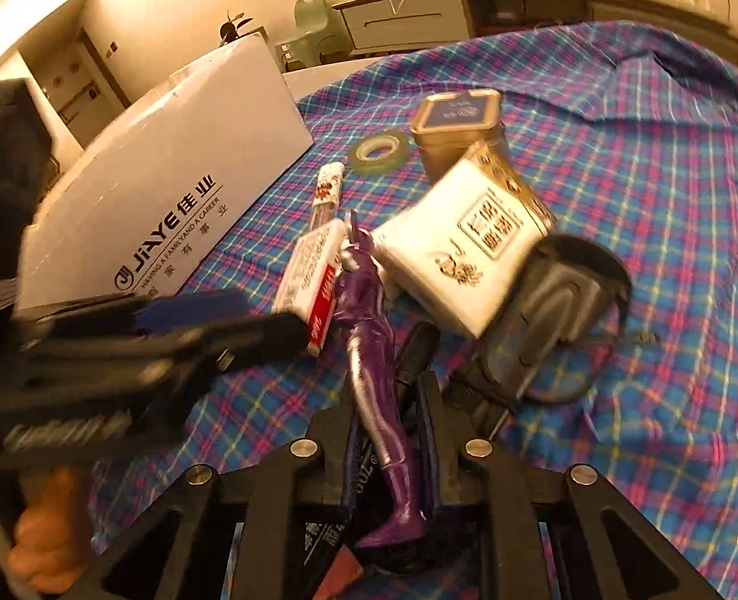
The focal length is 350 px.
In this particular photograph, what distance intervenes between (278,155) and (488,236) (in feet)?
0.679

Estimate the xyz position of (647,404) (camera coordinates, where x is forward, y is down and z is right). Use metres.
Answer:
(0.094, 0.040, 0.103)

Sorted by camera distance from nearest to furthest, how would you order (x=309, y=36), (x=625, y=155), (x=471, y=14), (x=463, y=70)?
(x=625, y=155)
(x=463, y=70)
(x=471, y=14)
(x=309, y=36)

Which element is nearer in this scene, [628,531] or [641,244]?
[628,531]

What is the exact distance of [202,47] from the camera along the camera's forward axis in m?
2.146

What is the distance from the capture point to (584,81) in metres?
0.238

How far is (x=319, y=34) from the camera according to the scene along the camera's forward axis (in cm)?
149.3

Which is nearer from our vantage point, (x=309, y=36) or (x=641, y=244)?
(x=641, y=244)

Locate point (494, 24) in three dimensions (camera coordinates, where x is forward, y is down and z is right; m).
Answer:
(1.011, -1.118, 0.492)

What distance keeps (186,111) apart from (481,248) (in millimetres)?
210

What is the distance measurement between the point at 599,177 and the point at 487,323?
0.428 feet

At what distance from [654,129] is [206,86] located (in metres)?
0.321

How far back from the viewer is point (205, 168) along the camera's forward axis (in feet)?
0.720

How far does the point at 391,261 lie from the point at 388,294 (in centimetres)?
2.9

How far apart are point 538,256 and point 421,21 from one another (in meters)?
1.482

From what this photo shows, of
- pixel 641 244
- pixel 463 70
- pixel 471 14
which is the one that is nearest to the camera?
pixel 641 244

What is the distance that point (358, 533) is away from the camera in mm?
81

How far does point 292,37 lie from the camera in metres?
1.541

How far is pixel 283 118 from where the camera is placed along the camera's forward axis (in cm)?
25.7

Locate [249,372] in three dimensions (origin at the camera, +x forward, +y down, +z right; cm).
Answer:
(17.1, 3.8, -6.2)

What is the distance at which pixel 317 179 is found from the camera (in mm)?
258

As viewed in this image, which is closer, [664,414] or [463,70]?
[664,414]

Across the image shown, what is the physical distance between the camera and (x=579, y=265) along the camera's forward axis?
4.90 inches
